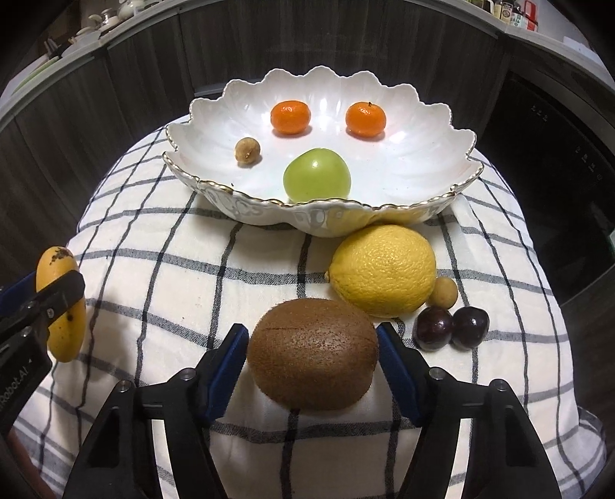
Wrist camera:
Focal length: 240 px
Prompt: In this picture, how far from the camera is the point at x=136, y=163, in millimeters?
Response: 248 mm

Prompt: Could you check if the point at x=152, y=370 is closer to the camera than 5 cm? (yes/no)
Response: no

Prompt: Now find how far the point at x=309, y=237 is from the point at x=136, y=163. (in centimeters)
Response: 28.7 cm

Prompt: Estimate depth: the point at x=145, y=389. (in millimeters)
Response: 63 mm

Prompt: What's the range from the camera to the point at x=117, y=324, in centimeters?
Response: 13.6 cm

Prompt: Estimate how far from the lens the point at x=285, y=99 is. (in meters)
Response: 0.258 m

